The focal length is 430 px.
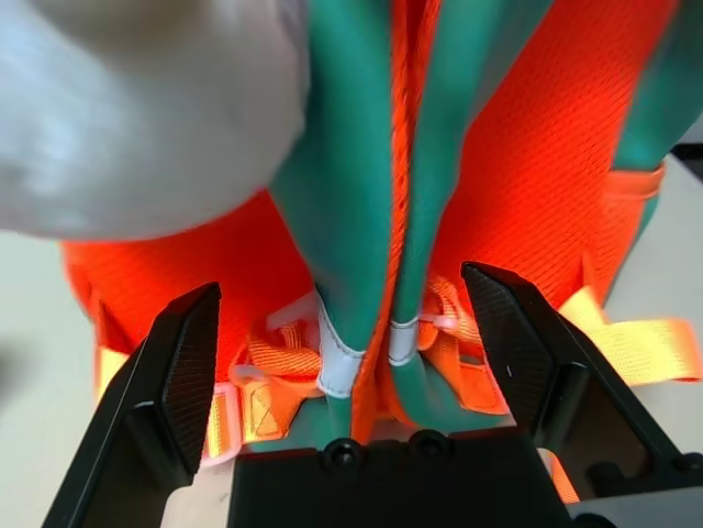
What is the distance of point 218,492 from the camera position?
20.9cm

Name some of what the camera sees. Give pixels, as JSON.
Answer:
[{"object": "teal straps", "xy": [364, 220]}]
